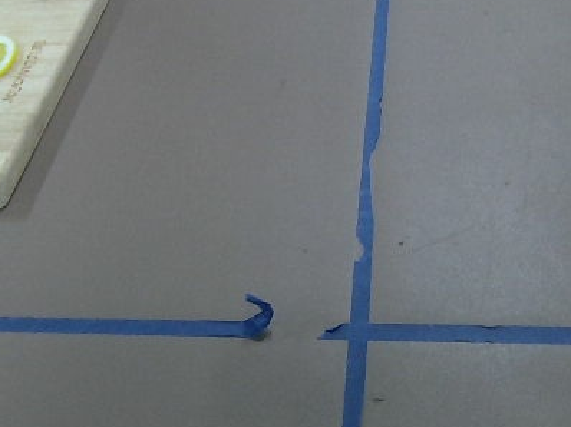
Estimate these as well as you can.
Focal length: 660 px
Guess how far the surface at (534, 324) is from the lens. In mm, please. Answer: The surface at (534, 324) sits about 329mm away.
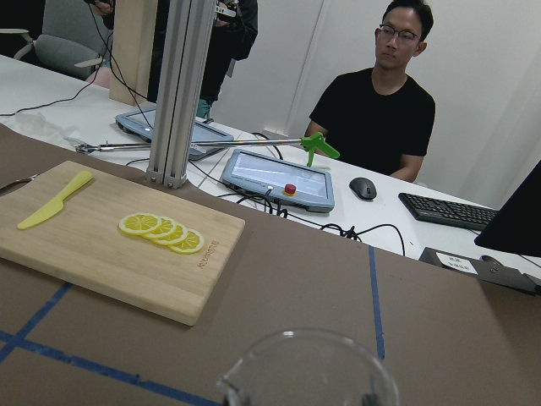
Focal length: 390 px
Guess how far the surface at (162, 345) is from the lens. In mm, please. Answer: The surface at (162, 345) sits about 432mm away.
